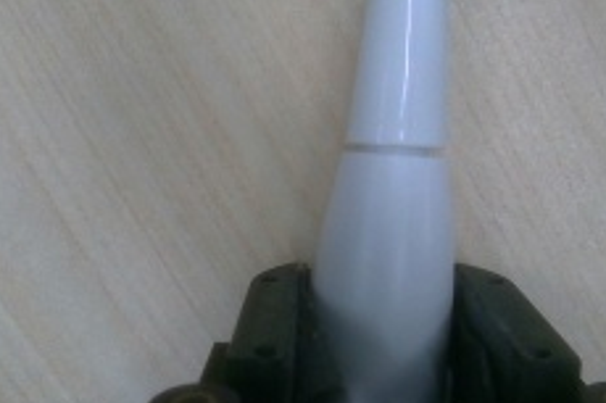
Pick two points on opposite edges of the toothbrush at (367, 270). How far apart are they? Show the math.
True size ≈ 2.1 cm
Endpoints: (316, 267), (452, 277)
Apparent size = sqrt((452 - 316)^2 + (277 - 267)^2) = 136 px
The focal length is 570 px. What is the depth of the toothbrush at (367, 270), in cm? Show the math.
Depth = focal length * true size / apparent size = 570 * 2.1 / 136 = 8.8 cm
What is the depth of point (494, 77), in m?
0.10
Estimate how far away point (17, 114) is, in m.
0.11
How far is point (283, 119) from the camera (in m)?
0.11
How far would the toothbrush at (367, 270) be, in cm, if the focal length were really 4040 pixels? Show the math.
Depth = focal length * true size / apparent size = 4040 * 2.1 / 136 = 62.4 cm
